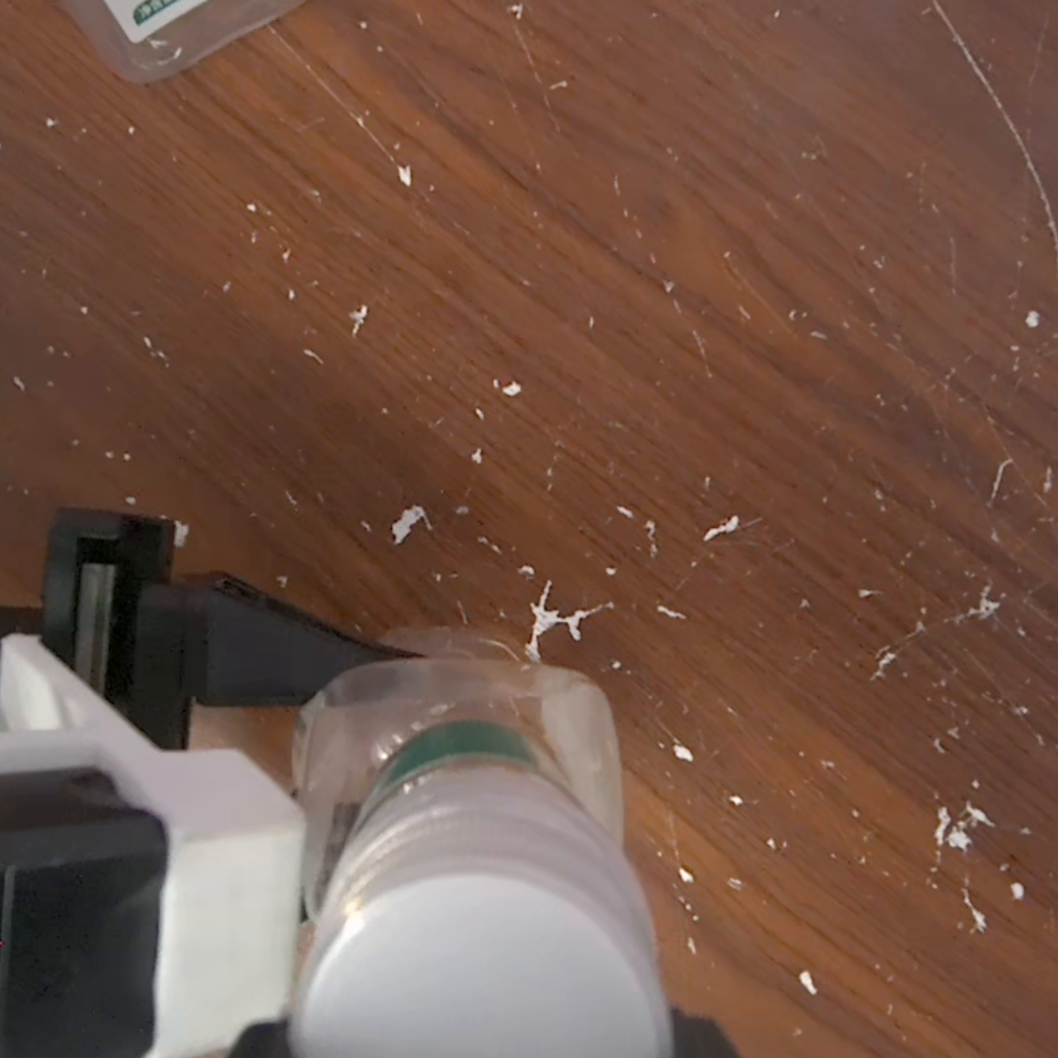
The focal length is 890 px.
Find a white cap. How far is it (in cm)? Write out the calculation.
Position in the image: (481, 1017)
Edges: (292, 1020), (669, 1020)
Size in pixels = 669 - 292 = 377 px
Real size: about 3.7 cm
Depth = focal length * real size / size in pixels = 890 * 3.7 / 377 = 8.7 cm
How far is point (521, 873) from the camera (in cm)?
8.6
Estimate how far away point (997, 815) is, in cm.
28.7
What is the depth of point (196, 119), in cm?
30.9
